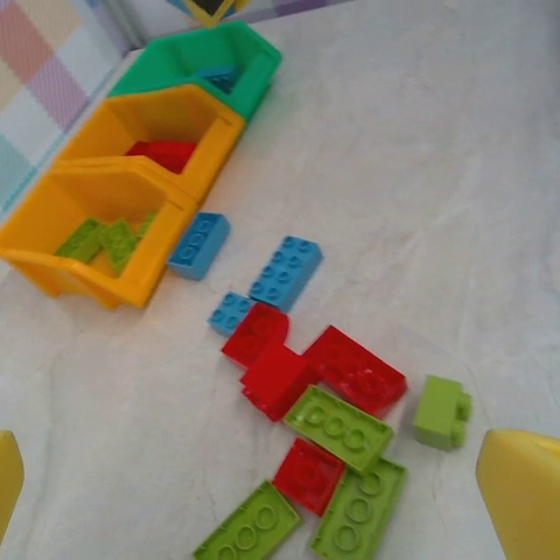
- Is the statement 'the lime green lego seen at (341, 428) is to the right of the gripper, as the camera sees it' false or true?
- true
- If you swept your eyes down from the top edge of the picture, which of the lime green lego seen at (341, 428) or the blue brick seen at (281, 280) would you come to first?
- the blue brick
- To tow the red lego seen at (370, 384) over to the blue brick seen at (281, 280), which way should the robot drag it, left or right?
- left
- Would a small pan to the left move the red lego seen at (370, 384) closer to the edge of the picture?
- yes
